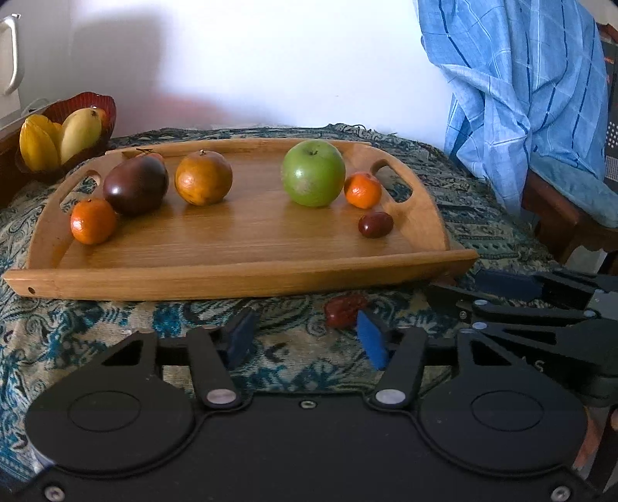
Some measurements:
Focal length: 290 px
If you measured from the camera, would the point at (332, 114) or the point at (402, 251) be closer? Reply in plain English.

Depth-wise, of the point at (332, 114) and the point at (402, 251), the nearer is the point at (402, 251).

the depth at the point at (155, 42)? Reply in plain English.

The z-distance from the camera to the point at (155, 42) is 45.4 centimetres.

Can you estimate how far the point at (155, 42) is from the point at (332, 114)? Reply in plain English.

The real-world distance between the point at (332, 114) and the point at (155, 42) is approximately 45.4 centimetres.

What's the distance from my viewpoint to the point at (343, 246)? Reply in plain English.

The depth of the point at (343, 246) is 22.6 centimetres.

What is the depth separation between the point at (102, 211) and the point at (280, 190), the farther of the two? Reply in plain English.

The depth of the point at (280, 190) exceeds that of the point at (102, 211) by 9.8 centimetres.

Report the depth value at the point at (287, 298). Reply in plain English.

In camera coordinates, the point at (287, 298) has a depth of 18.2 centimetres.

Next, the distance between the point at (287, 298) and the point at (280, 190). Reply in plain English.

The vector from the point at (287, 298) to the point at (280, 190) has a length of 13.9 centimetres.

